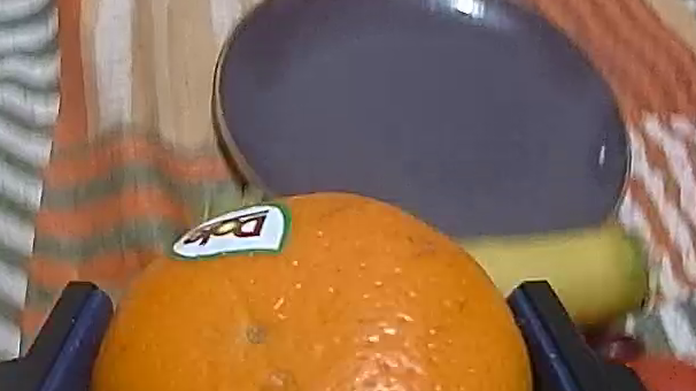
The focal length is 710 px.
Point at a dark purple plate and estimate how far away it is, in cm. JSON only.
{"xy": [427, 92], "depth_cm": 33.4}
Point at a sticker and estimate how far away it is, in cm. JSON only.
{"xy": [255, 228], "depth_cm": 10.0}
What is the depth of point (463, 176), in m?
0.301
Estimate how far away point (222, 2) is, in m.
0.370
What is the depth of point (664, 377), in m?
0.190
